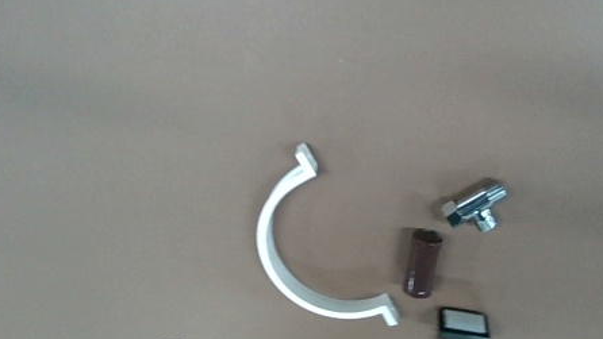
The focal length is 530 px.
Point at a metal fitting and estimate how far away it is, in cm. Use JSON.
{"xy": [472, 204], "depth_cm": 47.7}
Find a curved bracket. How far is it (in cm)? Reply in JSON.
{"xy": [340, 308], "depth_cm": 52.4}
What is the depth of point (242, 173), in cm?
50.0
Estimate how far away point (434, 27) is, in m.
0.447
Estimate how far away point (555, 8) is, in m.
0.437
